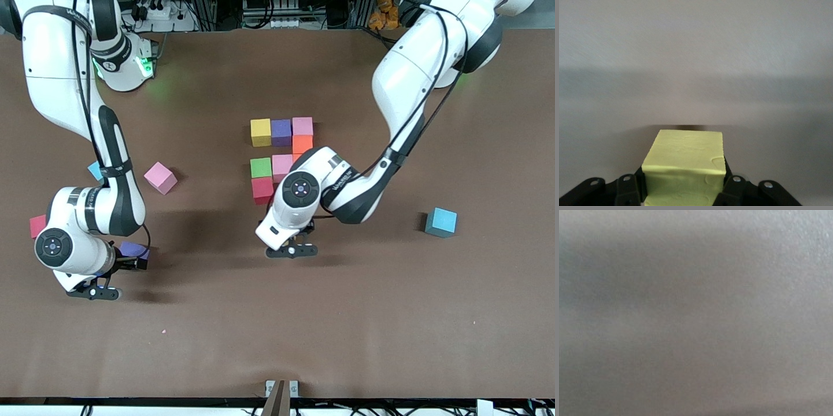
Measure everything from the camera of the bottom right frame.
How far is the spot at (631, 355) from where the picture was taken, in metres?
Looks like 0.175 metres.
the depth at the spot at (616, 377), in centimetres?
Depth: 17.7 centimetres.
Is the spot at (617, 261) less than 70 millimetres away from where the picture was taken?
No.
